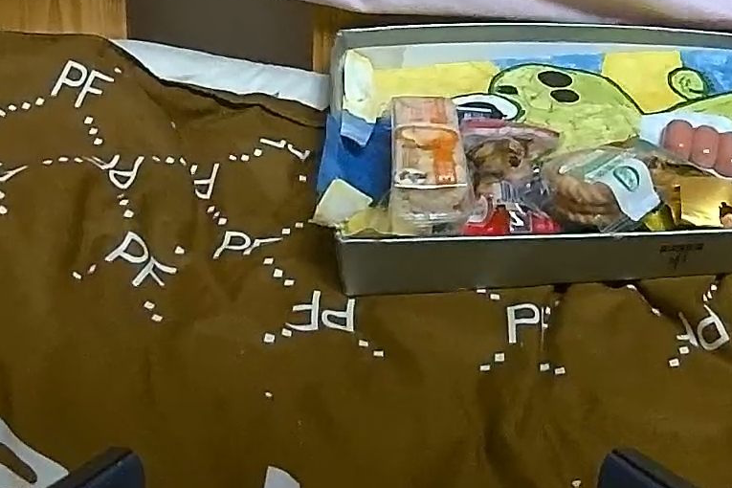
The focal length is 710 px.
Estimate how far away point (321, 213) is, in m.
0.320
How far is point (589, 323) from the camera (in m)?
0.325
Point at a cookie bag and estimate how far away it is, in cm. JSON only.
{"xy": [597, 184], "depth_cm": 32.7}
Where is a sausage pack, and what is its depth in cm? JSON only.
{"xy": [717, 150], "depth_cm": 35.5}
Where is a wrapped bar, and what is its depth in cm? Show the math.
Pixel: (427, 166)
Opposite edges: (390, 166), (467, 166)
Apparent size = 467 - 390 = 77 px
True size: about 3.5 cm
Depth = focal length * true size / apparent size = 710 * 3.5 / 77 = 32.3 cm
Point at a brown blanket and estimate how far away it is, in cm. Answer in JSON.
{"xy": [4, 308], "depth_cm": 26.4}
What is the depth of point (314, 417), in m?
0.266
